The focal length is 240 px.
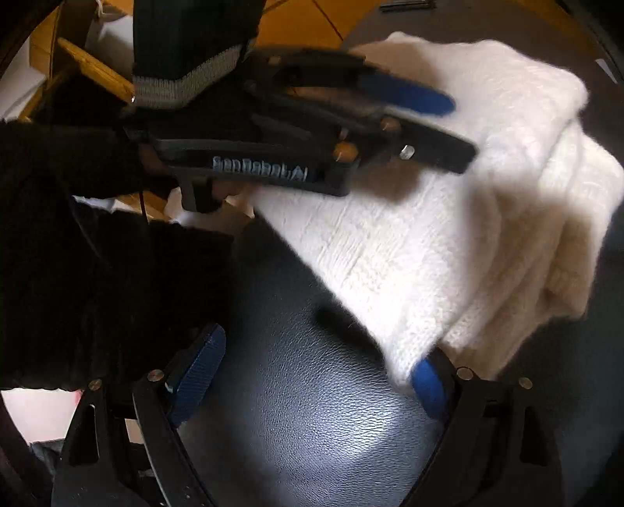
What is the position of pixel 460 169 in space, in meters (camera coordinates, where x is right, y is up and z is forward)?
(0.074, 0.045, 0.095)

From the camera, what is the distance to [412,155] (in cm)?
9.2

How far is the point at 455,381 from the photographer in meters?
0.066

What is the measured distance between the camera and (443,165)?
95mm

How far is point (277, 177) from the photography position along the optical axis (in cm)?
8.3

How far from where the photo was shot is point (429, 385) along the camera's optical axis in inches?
2.94

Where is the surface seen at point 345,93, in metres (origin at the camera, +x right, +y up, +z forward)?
(0.022, 0.100, 0.118)

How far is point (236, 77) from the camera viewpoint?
8.0 cm

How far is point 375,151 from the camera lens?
3.31 inches

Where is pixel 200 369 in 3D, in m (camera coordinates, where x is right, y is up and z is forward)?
(-0.046, -0.047, 0.086)

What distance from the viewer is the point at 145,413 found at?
0.050 metres

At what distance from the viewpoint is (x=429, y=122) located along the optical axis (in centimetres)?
11.7
